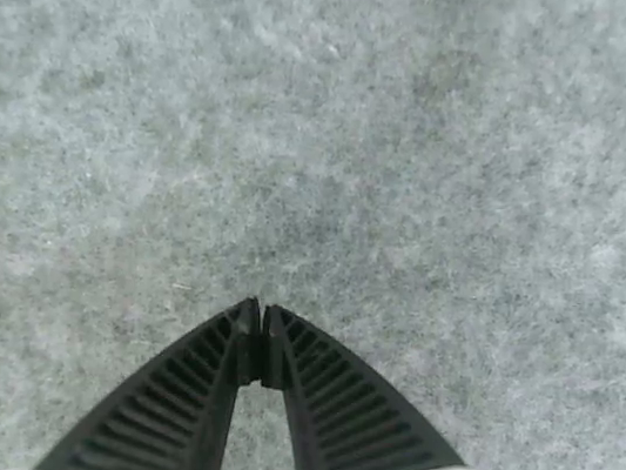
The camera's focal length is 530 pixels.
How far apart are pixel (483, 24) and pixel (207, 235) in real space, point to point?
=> They're about 9.7 centimeters apart.
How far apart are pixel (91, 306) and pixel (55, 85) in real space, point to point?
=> They're about 5.8 centimeters apart.
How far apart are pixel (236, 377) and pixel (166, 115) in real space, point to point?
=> They're about 7.0 centimeters apart.
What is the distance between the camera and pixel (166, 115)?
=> The depth is 13.9 centimeters.
